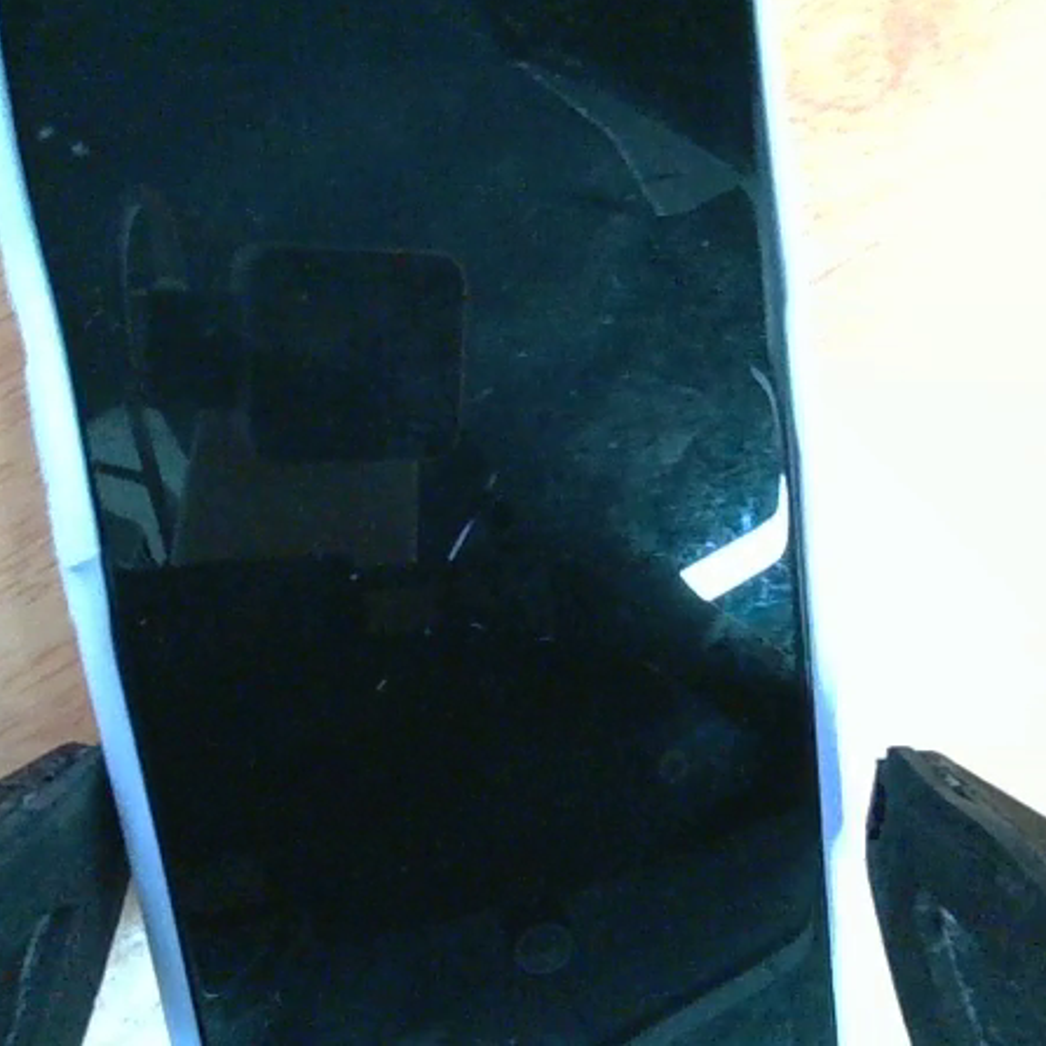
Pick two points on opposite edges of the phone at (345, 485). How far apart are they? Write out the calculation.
Real span ≈ 7.3 cm
Endpoints: (51, 505), (793, 455)
Apparent span = √((793 − 51)² + (505 − 455)²) = 744 px
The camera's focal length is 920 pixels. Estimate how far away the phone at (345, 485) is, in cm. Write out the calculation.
Distance = focal length × real span ÷ apparent span = 920 × 7.3 ÷ 744 = 9.0 cm
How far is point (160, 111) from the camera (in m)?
0.082
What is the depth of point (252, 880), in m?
0.087
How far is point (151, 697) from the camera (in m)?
0.084
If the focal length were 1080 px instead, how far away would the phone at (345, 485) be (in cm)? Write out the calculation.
Distance = focal length × real span ÷ apparent span = 1080 × 7.3 ÷ 744 = 10.6 cm
